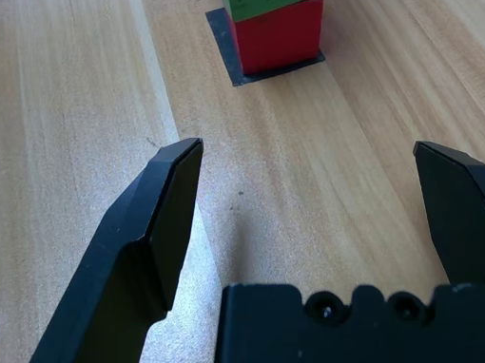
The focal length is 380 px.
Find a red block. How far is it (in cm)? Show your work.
Pixel: (281, 37)
Endpoints: (235, 47), (320, 25)
Apparent span = sqrt((320 - 235)**2 + (47 - 25)**2) = 88 px
Real span ~ 4.1 cm
Distance = focal length * real span / apparent span = 380 * 4.1 / 88 = 17.7 cm
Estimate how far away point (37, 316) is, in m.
0.142
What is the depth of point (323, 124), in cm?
17.8
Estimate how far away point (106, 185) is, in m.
0.167
